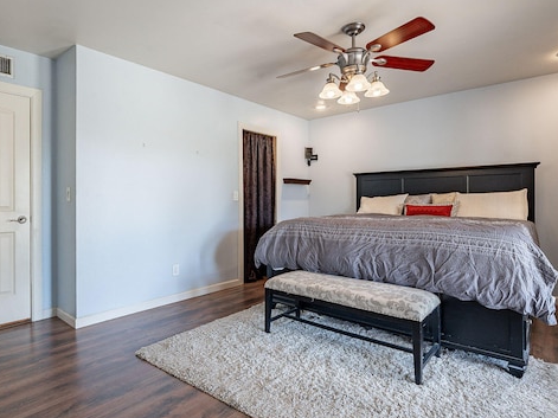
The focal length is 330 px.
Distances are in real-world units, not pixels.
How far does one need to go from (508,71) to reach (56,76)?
15.0 feet

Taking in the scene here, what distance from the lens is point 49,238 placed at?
9.95 ft

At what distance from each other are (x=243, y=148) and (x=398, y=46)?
2.24m

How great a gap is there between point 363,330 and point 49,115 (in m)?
3.46

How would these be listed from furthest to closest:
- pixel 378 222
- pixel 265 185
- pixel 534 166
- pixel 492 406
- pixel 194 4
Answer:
pixel 265 185 > pixel 534 166 > pixel 378 222 > pixel 194 4 > pixel 492 406

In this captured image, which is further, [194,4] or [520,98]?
[520,98]

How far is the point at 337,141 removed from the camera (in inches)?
210

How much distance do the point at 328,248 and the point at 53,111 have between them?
2.87 m

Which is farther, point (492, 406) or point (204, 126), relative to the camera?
point (204, 126)

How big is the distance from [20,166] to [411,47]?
3.63 meters

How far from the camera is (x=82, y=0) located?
2.12m

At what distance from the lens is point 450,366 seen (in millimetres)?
2263

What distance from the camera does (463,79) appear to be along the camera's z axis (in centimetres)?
386

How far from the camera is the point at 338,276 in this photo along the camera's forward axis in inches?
107

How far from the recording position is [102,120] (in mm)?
2949

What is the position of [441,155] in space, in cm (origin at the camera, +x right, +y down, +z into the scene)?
(209, -70, 446)

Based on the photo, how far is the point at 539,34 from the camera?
281 cm

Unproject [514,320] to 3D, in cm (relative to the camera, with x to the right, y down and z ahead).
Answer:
(145, 69, 217)

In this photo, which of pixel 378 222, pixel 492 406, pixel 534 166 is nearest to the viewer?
pixel 492 406

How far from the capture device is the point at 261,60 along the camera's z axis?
318cm

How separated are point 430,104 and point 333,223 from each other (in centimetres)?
264

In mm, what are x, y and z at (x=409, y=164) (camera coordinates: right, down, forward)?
(1771, -623, 4681)

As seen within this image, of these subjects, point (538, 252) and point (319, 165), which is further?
point (319, 165)
